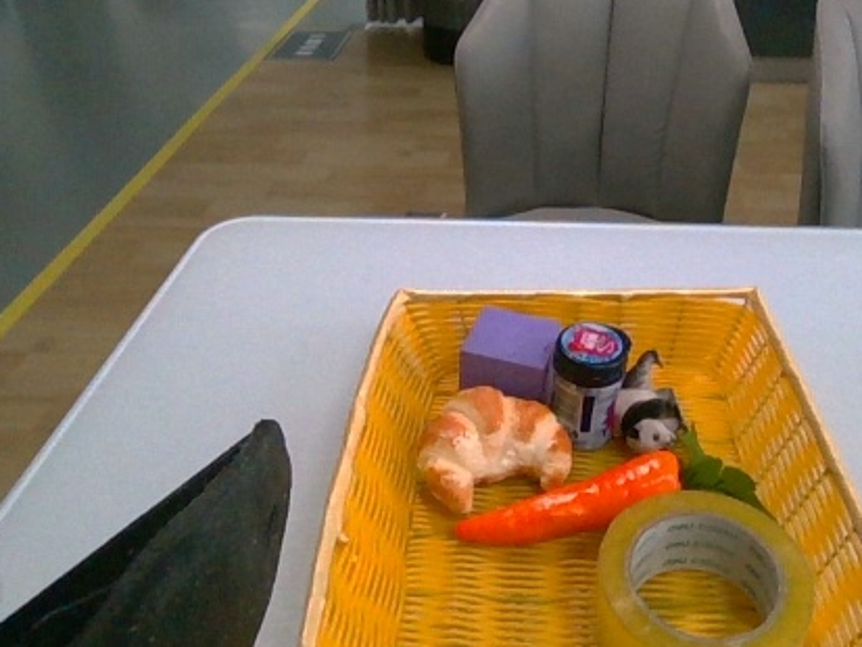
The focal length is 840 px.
Question: In the wrist camera image, what side-to-side and up-down translation aligns the tool tip with the yellow tray at 349,606? Roughly is fine.
Answer: Left 101 mm / down 270 mm

Question: How far is the yellow tray at 349,606 from where the picture was taken? Roughly is fine.
Answer: 404 mm

